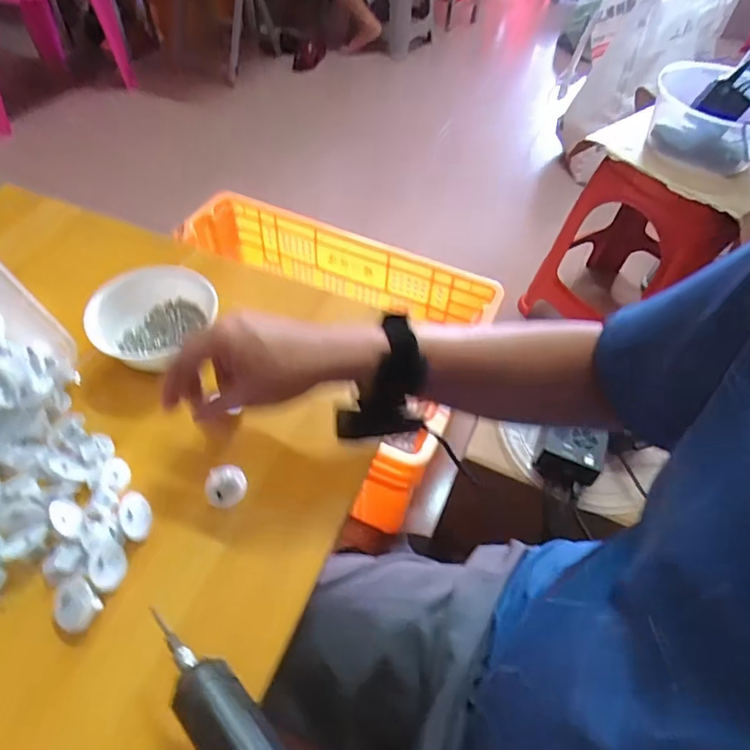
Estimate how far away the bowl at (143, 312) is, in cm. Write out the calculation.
Endpoints: (82, 318), (216, 318)
Physical size: about 13.4 cm
Apparent size = 216 - 82 = 134 px
Focal length: about 520 px
Distance from the camera = focal length * physical size / apparent size = 520 * 13.4 / 134 = 52.0 cm
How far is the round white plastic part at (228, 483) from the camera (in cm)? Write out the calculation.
Endpoints: (225, 464), (225, 508)
Physical size: about 3.7 cm
Apparent size = 508 - 464 = 44 px
Distance from the camera = focal length * physical size / apparent size = 520 * 3.7 / 44 = 43.7 cm
